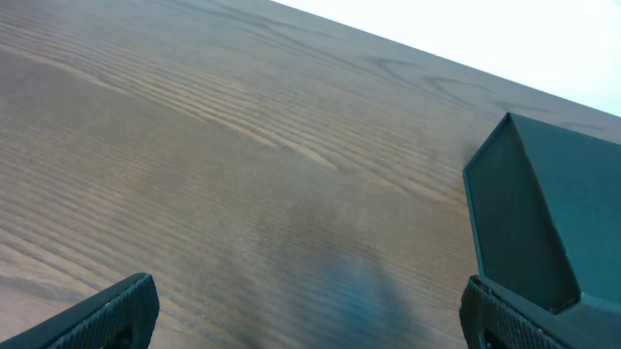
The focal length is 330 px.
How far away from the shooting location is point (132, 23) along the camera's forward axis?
16.70 inches

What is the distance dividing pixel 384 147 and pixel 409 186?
0.06 metres

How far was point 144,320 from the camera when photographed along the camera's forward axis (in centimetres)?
8.9

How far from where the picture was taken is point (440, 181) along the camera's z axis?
0.34m

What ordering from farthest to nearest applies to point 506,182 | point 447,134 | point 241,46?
point 241,46
point 447,134
point 506,182

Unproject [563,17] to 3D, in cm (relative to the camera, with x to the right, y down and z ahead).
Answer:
(37.4, -23.2, 49.2)

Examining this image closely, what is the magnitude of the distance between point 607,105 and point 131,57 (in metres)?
0.72

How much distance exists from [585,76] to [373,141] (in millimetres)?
428

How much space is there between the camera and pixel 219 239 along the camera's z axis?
0.25 meters

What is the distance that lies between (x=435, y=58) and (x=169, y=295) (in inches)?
20.81

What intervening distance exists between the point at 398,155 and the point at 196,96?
0.739 feet

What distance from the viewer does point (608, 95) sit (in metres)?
0.54

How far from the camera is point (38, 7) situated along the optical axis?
0.40m

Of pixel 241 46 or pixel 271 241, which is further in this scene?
pixel 241 46

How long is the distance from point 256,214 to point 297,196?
4.1 centimetres

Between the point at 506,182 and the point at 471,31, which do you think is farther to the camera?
the point at 471,31

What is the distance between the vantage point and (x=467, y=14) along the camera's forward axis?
520 mm

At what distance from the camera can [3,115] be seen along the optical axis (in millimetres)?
279

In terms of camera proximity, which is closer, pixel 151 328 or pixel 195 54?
pixel 151 328

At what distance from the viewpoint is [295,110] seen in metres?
0.37

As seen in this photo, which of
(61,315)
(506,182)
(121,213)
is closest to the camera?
(61,315)

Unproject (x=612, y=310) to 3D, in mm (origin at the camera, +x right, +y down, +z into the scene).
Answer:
(164, 74, 180)

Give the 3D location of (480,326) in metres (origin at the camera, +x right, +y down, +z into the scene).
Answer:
(0.044, 0.040, 0.086)
